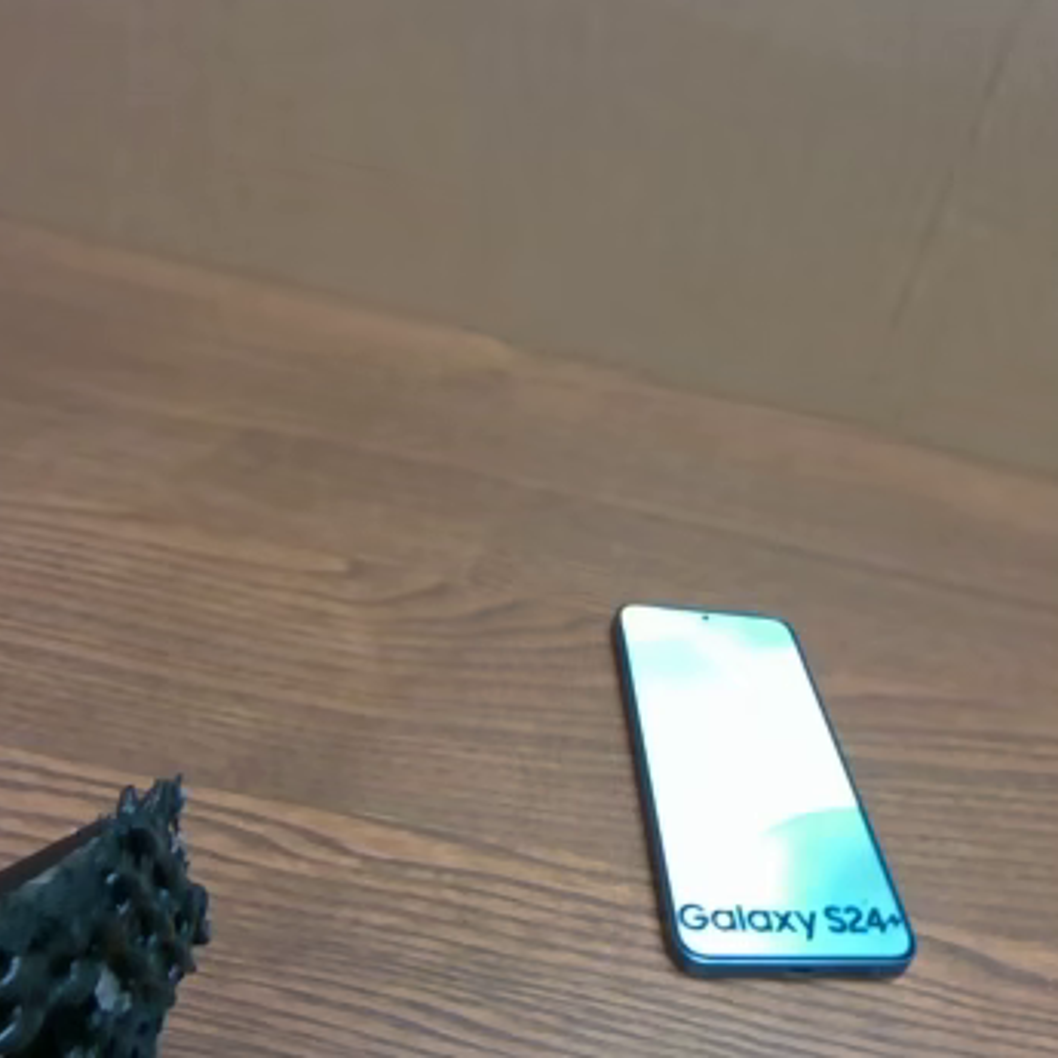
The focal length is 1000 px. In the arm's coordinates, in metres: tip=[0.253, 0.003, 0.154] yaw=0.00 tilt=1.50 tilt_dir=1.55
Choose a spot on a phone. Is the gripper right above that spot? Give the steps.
Phone: pixel (777, 890)
Spot straight below the gripper: below the picture
Error right in the picture ≈ 0.081 m
Error up in the picture ≈ 0.134 m
Picture right, in the arm's axes = (cos(yaw), sin(yaw)) = (cos(0.00), sin(0.00)) = (1.000, 0.000)
Picture up, in the arm's axes = (-sin(yaw), cos(yaw)) = (0.000, 1.000)
Move = error right × picture right + error up × picture up = 0.081 × (1.000, 0.000) + 0.134 × (0.000, 1.000) = (0.081, 0.134) m
Target = tip + move = (0.253, 0.003) + (0.081, 0.134) = (0.334, 0.137) m
Length of the move = √(0.081² + 0.134²) = 0.157 m
Lined up (within 0.02 m)? 0.157 ≥ 0.02, so no
